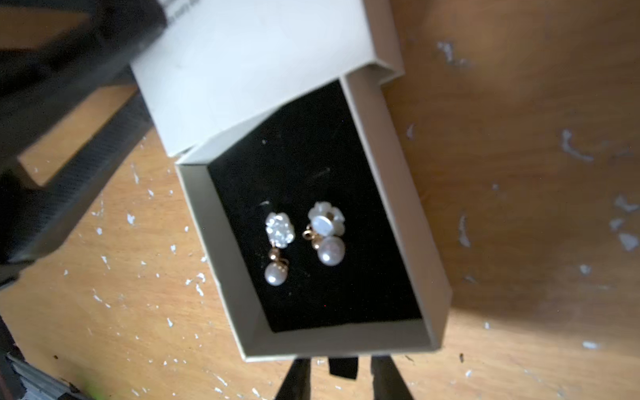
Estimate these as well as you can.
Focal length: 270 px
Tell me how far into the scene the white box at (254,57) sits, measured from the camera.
About 74 mm.
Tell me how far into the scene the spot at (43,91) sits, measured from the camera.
About 65 mm.
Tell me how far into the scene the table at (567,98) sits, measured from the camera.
About 70 mm.
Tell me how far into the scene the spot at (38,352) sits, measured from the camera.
About 404 mm.
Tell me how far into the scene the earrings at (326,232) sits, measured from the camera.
About 102 mm.
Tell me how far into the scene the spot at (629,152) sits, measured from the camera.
About 67 mm.
